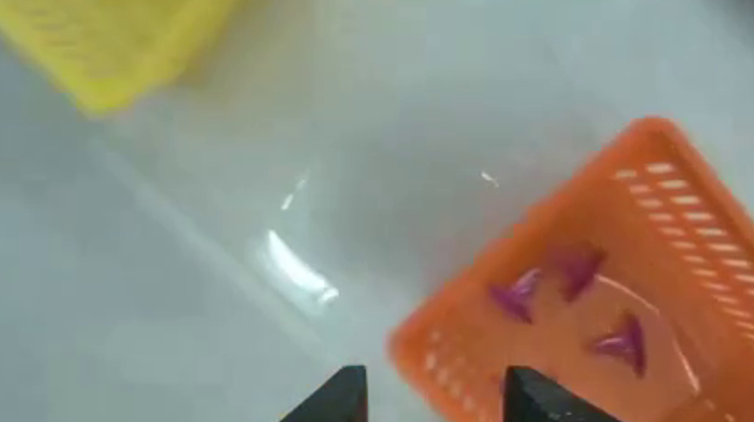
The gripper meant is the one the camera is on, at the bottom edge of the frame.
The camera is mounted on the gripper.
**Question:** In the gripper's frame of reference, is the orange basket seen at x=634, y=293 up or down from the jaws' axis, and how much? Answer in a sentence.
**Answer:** It's 0.026 m down in the gripper's frame.

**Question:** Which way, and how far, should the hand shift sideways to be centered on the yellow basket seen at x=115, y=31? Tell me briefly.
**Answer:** Should be 0.117 m left.

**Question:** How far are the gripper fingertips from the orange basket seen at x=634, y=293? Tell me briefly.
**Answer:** Approximately 0.158 m.

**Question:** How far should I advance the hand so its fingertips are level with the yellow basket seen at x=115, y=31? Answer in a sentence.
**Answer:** That'd be 0.150 m.

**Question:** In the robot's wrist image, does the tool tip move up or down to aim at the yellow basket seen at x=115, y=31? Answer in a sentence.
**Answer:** Move up in the image.

